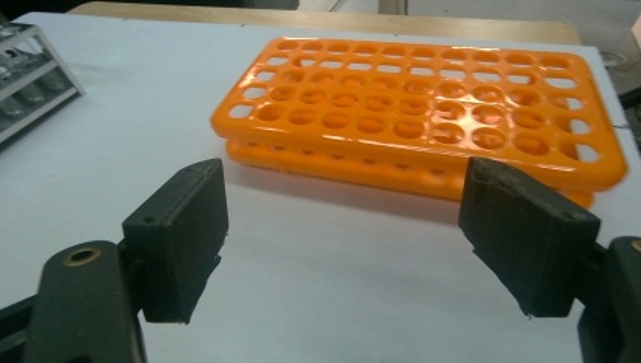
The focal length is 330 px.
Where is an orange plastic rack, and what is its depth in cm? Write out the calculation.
Pixel: (366, 112)
Edges: (217, 109), (612, 131)
Span in the image = √((612 − 217)² + (131 − 109)²) = 396 px
True span ≈ 23.9 cm
Depth = focal length × true span ÷ span in the image = 330 × 23.9 ÷ 396 = 19.9 cm
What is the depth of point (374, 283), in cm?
18.6
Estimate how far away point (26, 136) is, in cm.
31.2
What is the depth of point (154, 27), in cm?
45.8
